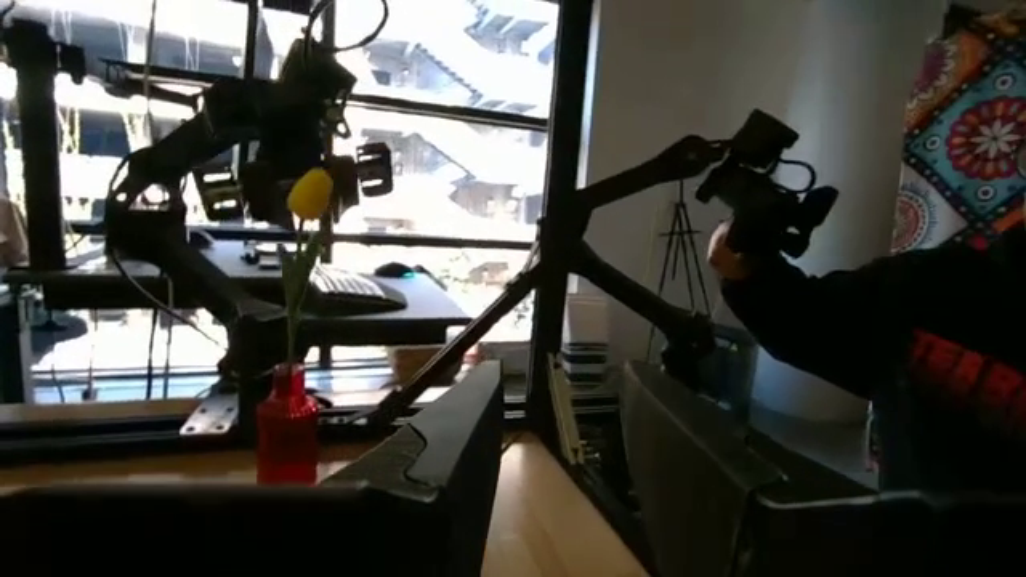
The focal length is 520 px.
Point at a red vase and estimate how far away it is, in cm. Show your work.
Location: (286, 414)
Edges: (257, 423), (316, 423)
Apparent size = 316 - 257 = 59 px
True size ≈ 5.7 cm
Distance from the camera = focal length * true size / apparent size = 520 * 5.7 / 59 = 50.2 cm
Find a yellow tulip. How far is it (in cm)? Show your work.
Location: (311, 189)
Edges: (293, 213), (330, 177)
Apparent size = sqrt((330 - 293)^2 + (213 - 177)^2) = 52 px
True size ≈ 4.7 cm
Distance from the camera = focal length * true size / apparent size = 520 * 4.7 / 52 = 47.0 cm
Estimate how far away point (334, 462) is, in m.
0.597
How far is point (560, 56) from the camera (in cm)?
64.6
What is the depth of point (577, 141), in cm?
66.7
